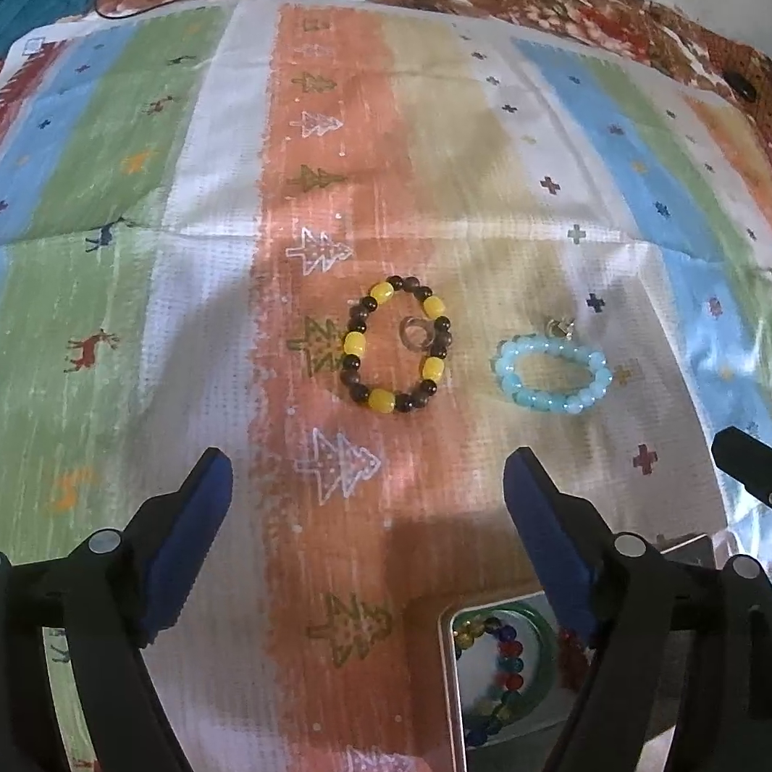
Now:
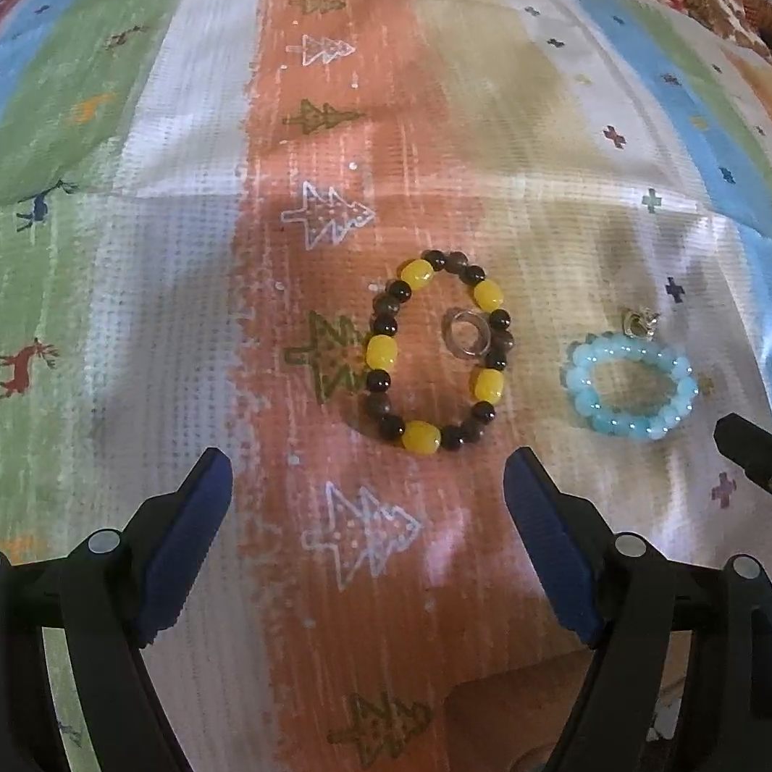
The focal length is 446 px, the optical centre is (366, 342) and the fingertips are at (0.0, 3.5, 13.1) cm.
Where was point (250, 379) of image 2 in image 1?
[262, 358]
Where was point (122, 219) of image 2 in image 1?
[170, 248]
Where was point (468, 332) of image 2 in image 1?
[418, 333]
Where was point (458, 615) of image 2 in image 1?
[411, 534]
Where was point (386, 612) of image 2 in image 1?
[354, 525]
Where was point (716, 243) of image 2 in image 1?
[638, 265]
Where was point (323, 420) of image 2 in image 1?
[312, 386]
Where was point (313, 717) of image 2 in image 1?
[297, 610]
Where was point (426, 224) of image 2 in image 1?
[391, 258]
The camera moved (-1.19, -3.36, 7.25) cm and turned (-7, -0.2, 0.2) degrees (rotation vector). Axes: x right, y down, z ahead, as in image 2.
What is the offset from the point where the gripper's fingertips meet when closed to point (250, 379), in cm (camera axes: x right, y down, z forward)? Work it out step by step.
In image 1: (262, 358)
Lens distortion: small
Corrected for the turn = (262, 358) rotated by (7, 0.2, -0.2) degrees = (263, 304)
Disparity in y = 304 - 379 = -75 px
Pixels from centre = 304 - 342 = -38 px
Depth = (focal length · move down - pixels from centre · move ahead) / disparity = (446 · (-3.36) - (-38) · 7.25) / (-75) = (-1498.56 - (-275.5)) / (-75) = -1223.06 / (-75) = 16.3 cm
Right of the camera ≈ -4.4 cm
Down from the camera ≈ 1.4 cm
Offset = (right, down, depth) - fingertips = (-4.4, 1.4, 16.3) - (0.0, 3.5, 13.1) = (-4.4, -2.1, 3.2) cm
Between the fingers? no
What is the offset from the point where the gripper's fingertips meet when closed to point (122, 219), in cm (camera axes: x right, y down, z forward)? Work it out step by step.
In image 1: (170, 248)
Lens distortion: too large to triangulate
Depth ≈ 17.5 cm
Right of the camera ≈ -11.1 cm
Down from the camera ≈ -5.6 cm
Offset = (right, down, depth) - fingertips = (-11.1, -5.6, 17.5) - (0.0, 3.5, 13.1) = (-11.1, -9.1, 4.4) cm
Between the fingers? no
